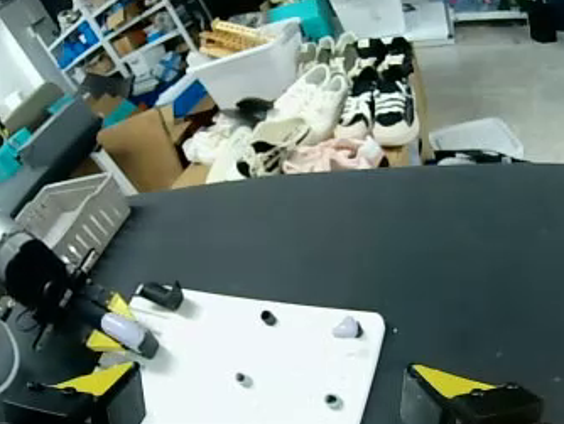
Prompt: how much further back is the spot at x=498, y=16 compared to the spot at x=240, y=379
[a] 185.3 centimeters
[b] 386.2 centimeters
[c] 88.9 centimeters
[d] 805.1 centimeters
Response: a

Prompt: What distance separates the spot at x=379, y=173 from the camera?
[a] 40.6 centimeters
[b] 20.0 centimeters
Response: a

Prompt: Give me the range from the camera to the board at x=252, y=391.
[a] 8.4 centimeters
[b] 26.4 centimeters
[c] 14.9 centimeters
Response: b

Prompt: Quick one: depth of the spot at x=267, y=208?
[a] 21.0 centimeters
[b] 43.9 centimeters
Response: b

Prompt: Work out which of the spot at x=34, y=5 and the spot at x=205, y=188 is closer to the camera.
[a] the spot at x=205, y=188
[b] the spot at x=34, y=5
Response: a

